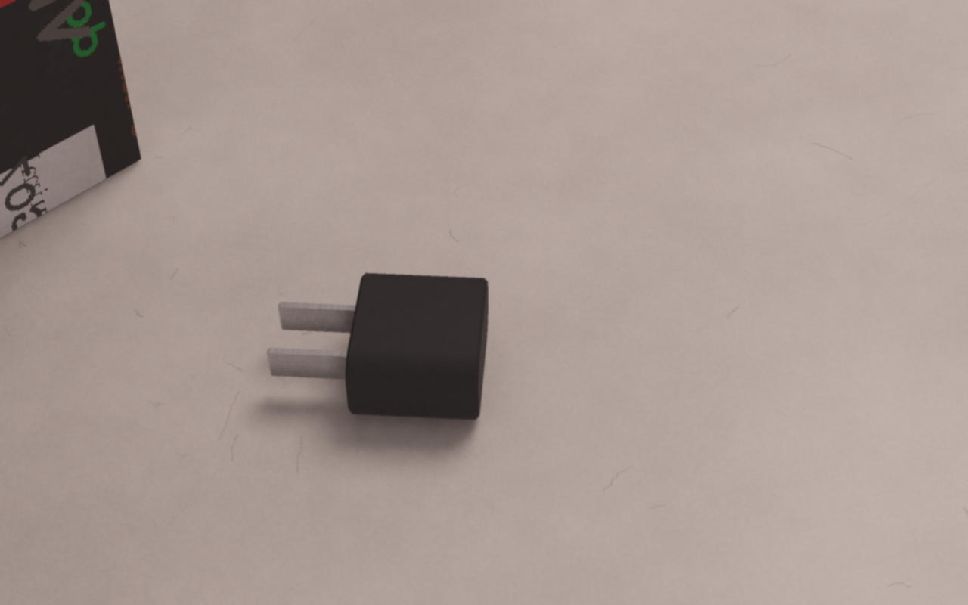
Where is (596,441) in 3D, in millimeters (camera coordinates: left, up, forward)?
(-21, -26, 283)

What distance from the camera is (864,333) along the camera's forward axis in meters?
0.304

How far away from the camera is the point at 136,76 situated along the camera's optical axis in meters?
0.370

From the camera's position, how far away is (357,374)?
0.908 ft

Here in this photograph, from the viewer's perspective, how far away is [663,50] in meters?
0.378

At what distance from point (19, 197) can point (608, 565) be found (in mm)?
153

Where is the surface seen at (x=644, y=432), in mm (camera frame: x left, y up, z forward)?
(-31, -25, 284)

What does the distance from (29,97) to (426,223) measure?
0.088 m

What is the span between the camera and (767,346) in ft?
0.987

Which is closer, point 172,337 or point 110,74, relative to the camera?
point 172,337

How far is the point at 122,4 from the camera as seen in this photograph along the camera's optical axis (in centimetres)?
39.4

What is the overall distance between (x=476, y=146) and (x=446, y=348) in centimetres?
8.4

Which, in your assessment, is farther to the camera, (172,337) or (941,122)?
(941,122)

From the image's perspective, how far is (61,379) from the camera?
295 millimetres

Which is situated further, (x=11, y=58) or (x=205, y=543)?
(x=11, y=58)

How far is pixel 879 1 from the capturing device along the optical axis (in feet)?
1.292

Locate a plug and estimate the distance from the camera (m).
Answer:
[398, 345], 0.279 m
